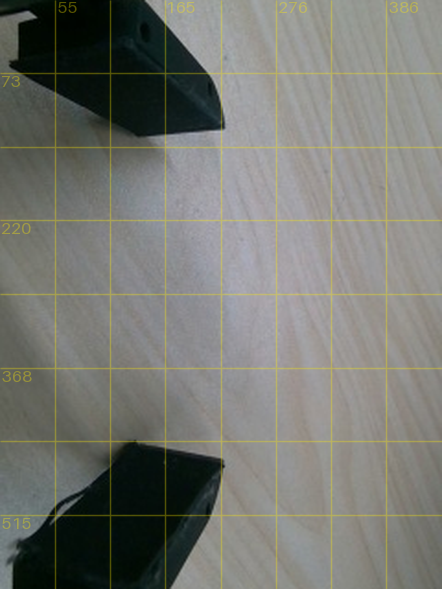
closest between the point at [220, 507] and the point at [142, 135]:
point at [142, 135]
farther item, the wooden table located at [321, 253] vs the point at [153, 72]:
wooden table located at [321, 253]
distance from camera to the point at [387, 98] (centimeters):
14.1
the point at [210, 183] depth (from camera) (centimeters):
11.0
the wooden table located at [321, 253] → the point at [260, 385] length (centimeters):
4.7
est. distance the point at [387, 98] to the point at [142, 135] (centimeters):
9.8
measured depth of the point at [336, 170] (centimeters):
13.2
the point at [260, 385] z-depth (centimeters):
12.3
